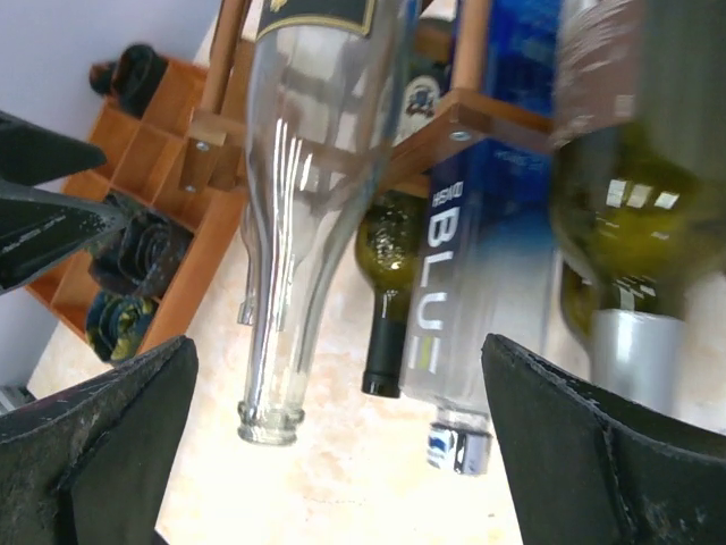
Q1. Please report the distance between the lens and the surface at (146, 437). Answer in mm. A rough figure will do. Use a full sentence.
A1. Relative to the camera, the surface at (146, 437) sits at a depth of 110 mm.

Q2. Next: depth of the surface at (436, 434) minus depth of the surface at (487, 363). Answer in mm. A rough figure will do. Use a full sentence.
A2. The depth of the surface at (436, 434) exceeds that of the surface at (487, 363) by 123 mm.

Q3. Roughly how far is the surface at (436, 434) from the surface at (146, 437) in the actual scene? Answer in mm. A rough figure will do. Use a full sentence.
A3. A string stretched from the surface at (436, 434) to the surface at (146, 437) would measure 190 mm.

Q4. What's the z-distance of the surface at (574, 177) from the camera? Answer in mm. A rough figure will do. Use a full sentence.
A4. The surface at (574, 177) has a depth from the camera of 186 mm.

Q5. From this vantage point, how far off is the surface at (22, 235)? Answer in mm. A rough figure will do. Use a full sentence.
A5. The distance between the lens and the surface at (22, 235) is 268 mm.

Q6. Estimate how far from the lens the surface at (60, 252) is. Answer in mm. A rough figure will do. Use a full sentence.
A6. From the lens, the surface at (60, 252) is about 286 mm away.

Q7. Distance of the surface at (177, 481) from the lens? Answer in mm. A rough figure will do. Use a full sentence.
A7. Relative to the camera, the surface at (177, 481) sits at a depth of 516 mm.

